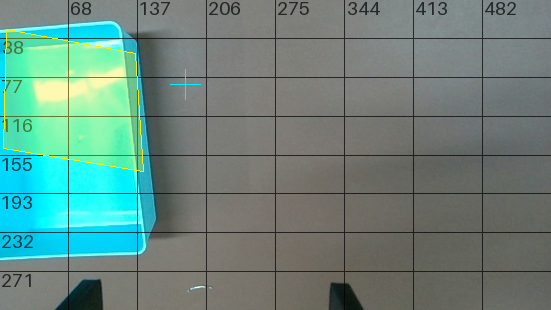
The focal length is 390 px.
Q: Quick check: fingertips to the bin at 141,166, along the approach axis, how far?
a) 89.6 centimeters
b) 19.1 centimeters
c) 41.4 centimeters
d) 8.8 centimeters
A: c
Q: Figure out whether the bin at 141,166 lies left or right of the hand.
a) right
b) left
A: b
